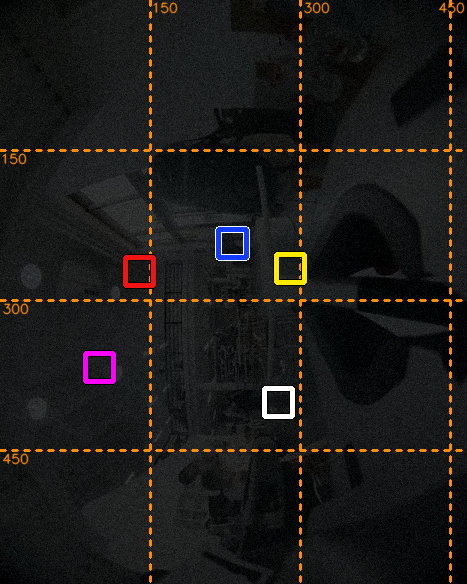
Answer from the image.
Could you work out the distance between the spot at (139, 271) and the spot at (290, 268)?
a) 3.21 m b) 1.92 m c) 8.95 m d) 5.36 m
d
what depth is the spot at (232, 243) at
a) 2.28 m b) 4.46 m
b
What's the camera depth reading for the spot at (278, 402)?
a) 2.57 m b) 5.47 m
a
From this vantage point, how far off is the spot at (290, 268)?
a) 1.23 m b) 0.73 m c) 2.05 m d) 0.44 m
c
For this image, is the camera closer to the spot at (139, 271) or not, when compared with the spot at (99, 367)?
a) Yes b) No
b
